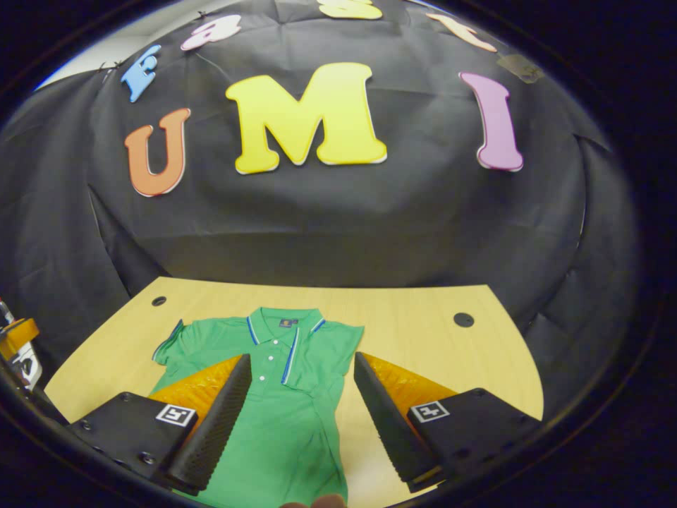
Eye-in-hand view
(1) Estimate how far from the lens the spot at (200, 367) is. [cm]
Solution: 33 centimetres
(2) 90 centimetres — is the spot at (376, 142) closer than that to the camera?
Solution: yes
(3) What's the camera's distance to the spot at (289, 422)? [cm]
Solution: 25 centimetres
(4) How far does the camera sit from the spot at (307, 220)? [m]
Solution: 0.52 metres
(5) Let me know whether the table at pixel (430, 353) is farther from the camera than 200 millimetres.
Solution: yes
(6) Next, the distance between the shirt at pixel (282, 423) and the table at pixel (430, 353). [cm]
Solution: 31 centimetres
